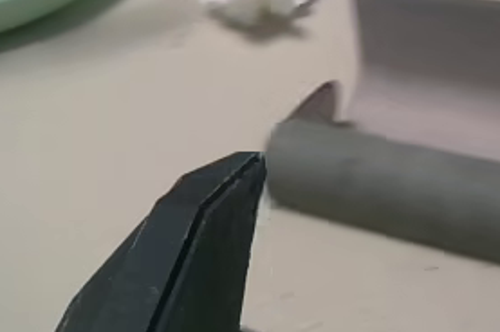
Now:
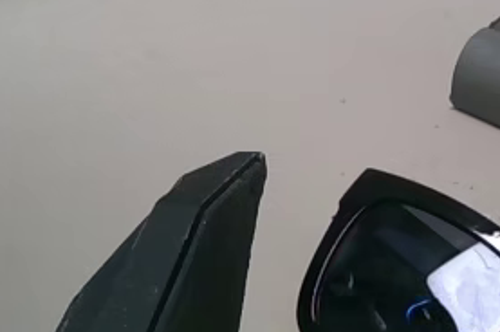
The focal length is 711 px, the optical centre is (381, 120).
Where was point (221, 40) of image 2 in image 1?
[26, 180]
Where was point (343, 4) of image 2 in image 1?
[159, 110]
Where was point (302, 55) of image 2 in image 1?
[113, 178]
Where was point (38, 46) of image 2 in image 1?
out of view
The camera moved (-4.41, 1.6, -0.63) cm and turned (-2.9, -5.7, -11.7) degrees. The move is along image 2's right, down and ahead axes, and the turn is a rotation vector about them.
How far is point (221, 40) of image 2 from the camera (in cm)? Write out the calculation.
Match in image 1: (26, 180)
Lens distortion: too large to triangulate
Estimated depth ≈ 28.6 cm
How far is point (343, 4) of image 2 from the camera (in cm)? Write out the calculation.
Match in image 1: (159, 110)
Lens distortion: small
Corrected for the turn = (159, 110) rotated by (2.9, 5.7, 11.7) degrees = (243, 38)
Shift in x = 243 - 343 = -100 px
Pixels from centre = 243 - 381 = -138 px
Depth = (focal length · move right - pixels from centre · move ahead) / shift = (711 · (-4.41) - (-138) · (-0.63)) / (-100) = (-3135.51 - 86.94) / (-100) = -3222.45 / (-100) = 32.2 cm
